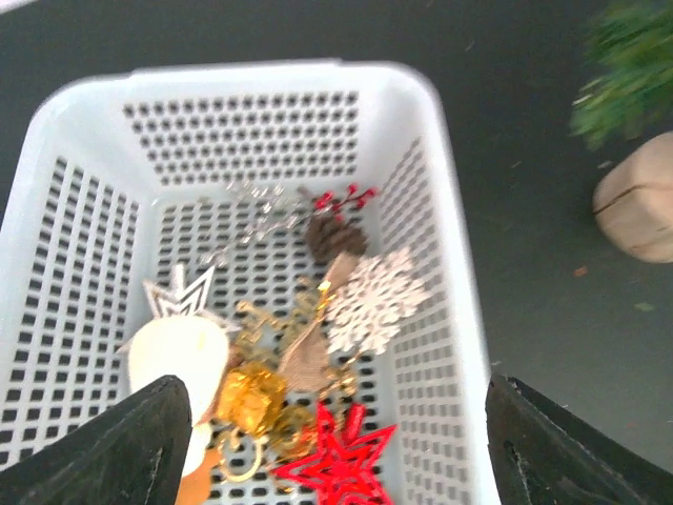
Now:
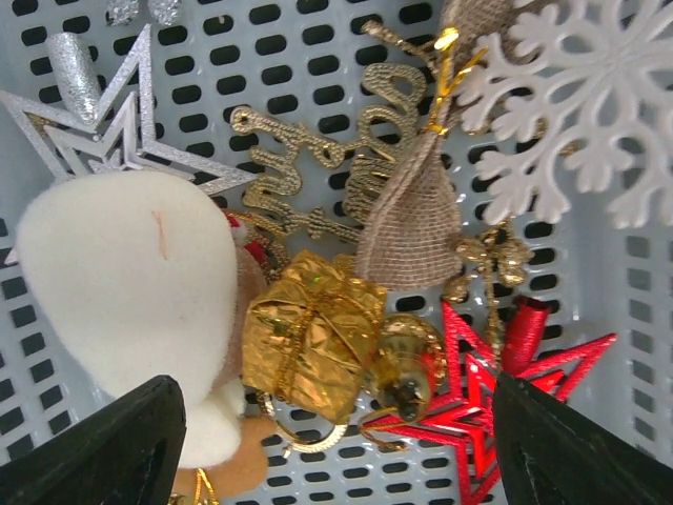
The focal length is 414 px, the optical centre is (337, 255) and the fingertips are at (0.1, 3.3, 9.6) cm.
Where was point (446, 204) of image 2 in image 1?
[322, 352]
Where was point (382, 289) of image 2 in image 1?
[285, 380]
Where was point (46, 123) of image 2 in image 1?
[158, 295]
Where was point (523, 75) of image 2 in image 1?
[347, 302]
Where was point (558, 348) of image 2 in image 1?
[371, 433]
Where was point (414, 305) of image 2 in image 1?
[305, 403]
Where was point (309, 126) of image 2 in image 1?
[269, 313]
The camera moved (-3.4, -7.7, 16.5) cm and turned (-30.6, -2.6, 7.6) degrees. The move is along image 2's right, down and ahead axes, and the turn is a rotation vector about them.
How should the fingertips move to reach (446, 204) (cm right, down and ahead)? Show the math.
Match in image 1: (322, 352)
Lens distortion: small
Corrected for the turn = (322, 352) rotated by (30.6, 2.6, -7.6) degrees = (339, 126)
Parallax in x = 339 - 446 = -107 px
Pixels from centre = 339 - 337 = 2 px
Depth = (focal length × move right - pixels from centre × move ahead) / parallax = (414 × (-3.4) - 2 × 16.5) / (-107) = (-1407.6 - 33) / (-107) = -1440.6 / (-107) = 13.5 cm
Right of the camera = (x - centre x) × depth / focal length = (446 - 337) × 13.5 / 414 = 3.6 cm
Down from the camera = (y - centre y) × depth / focal length = (204 - 255) × 13.5 / 414 = -1.7 cm
From the fingertips = (right, down, depth) - fingertips = (3.6, -1.7, 13.5) - (0.1, 3.3, 9.6) = (3.5, -5.0, 3.9) cm
If I closed now, would that point be between the fingertips? no
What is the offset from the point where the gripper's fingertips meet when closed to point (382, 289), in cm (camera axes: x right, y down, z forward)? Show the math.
Match in image 1: (285, 380)
Lens distortion: small
Corrected for the turn = (285, 380) rotated by (30.6, 2.6, -7.6) degrees = (307, 158)
Parallax in y = 158 - 289 = -131 px
Pixels from centre = 158 - 255 = -97 px
Depth = (focal length × move down - pixels from centre × move ahead) / parallax = (414 × (-7.7) - (-97) × 16.5) / (-131) = (-3187.8 - (-1600.5)) / (-131) = -1587.3 / (-131) = 12.1 cm
Right of the camera = (x - centre x) × depth / focal length = (382 - 337) × 12.1 / 414 = 1.3 cm
Down from the camera = (y - centre y) × depth / focal length = (289 - 255) × 12.1 / 414 = 1.0 cm
From the fingertips = (right, down, depth) - fingertips = (1.3, 1.0, 12.1) - (0.1, 3.3, 9.6) = (1.2, -2.3, 2.5) cm
If I closed now, would that point be between the fingertips? no
